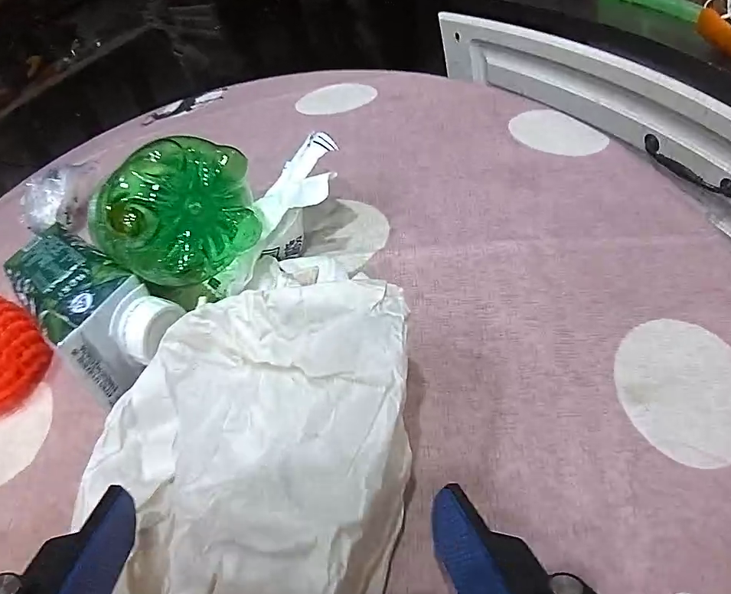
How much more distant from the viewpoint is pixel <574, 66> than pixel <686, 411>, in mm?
about 305 millimeters
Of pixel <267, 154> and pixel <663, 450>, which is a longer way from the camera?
pixel <267, 154>
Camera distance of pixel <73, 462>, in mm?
about 165 millimeters
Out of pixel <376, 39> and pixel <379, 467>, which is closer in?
pixel <379, 467>
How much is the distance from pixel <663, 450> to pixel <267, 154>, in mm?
about 303 millimeters
